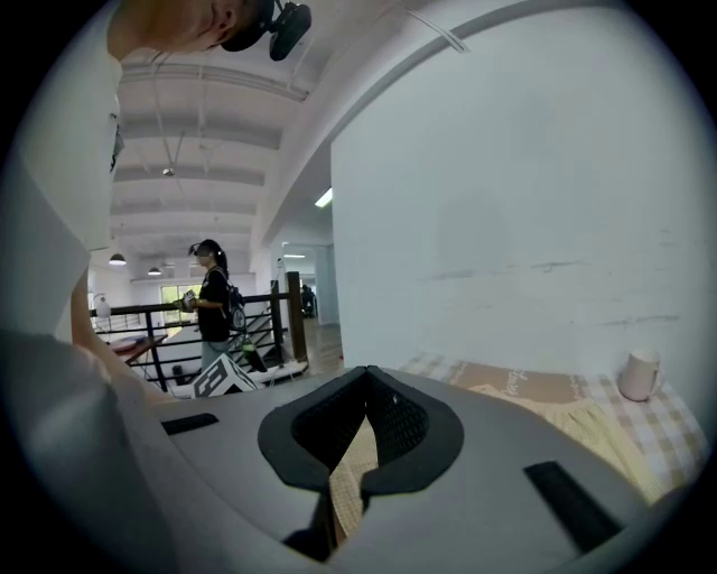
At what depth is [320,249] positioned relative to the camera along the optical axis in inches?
183.58

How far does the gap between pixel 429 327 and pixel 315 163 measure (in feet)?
5.15

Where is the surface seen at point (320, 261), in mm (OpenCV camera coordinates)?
(-1281, -645, 4713)

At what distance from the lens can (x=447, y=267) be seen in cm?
52.2

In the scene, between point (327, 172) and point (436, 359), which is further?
point (327, 172)

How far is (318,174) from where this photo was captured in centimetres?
146.2

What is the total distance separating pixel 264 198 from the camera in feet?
10.26

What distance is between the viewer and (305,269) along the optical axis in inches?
186.76

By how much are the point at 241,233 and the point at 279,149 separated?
3727mm

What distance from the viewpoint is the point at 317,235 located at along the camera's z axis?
447.2 centimetres

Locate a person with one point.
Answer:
(211,295)

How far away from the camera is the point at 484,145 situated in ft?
1.22

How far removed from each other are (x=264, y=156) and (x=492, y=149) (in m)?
3.90

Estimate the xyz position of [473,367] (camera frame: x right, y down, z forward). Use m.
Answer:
(0.325, 0.251, 0.433)

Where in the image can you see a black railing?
[158,308]

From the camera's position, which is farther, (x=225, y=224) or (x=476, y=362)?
(x=225, y=224)

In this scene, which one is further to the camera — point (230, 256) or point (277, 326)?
point (230, 256)

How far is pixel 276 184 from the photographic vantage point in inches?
88.40

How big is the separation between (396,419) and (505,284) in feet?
1.61
